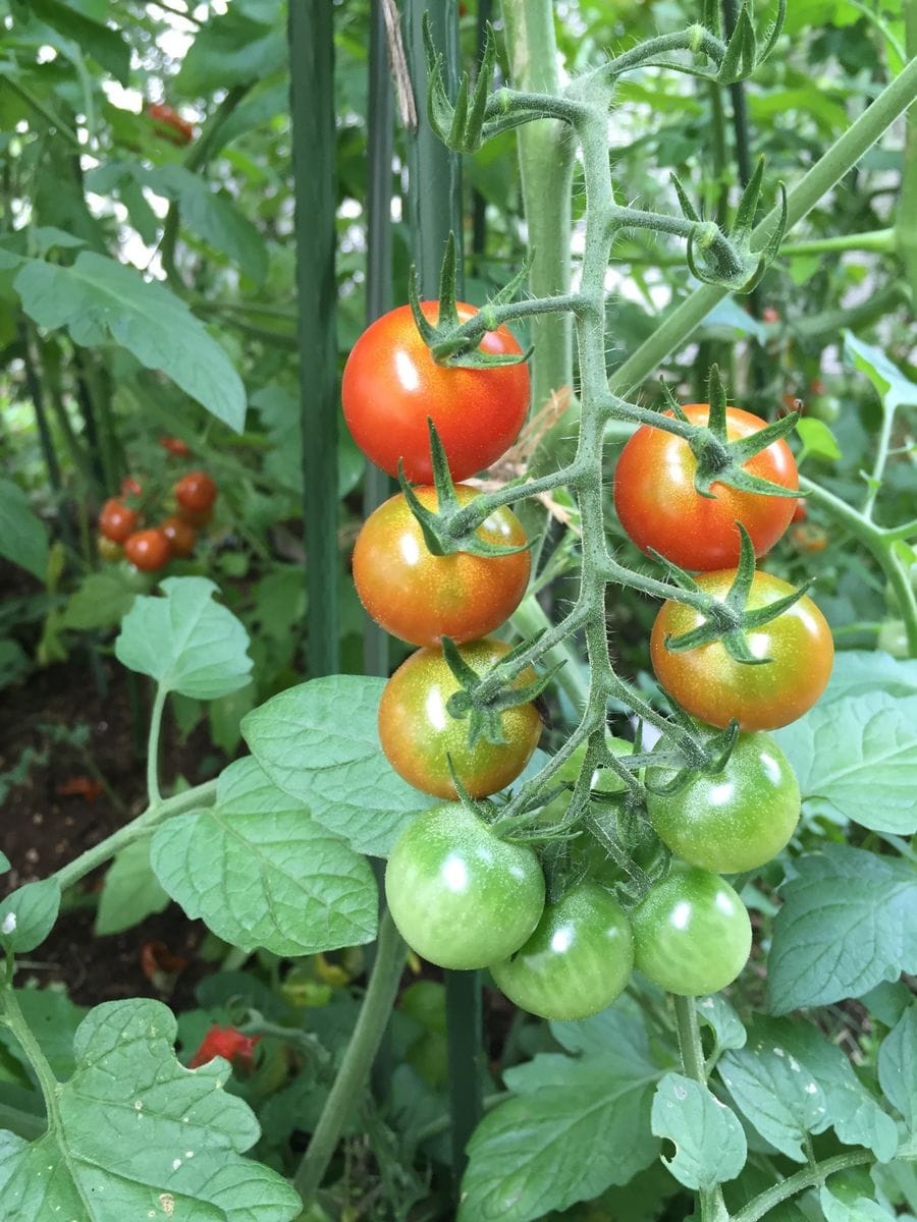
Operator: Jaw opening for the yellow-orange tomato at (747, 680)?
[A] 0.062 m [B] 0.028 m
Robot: B
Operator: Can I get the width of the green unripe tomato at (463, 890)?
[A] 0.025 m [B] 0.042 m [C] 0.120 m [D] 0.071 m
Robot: A
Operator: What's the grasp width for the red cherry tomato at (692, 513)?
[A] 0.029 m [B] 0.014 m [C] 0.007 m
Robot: A
